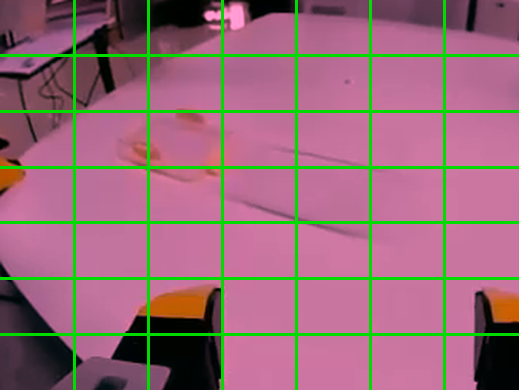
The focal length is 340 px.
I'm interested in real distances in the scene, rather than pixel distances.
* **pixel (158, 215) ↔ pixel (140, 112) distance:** 300 mm
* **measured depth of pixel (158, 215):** 377 mm
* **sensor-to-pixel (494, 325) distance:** 72 mm
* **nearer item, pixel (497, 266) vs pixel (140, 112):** pixel (497, 266)
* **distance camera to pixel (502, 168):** 348 mm
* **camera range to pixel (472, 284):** 246 mm
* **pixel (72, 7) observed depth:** 689 mm
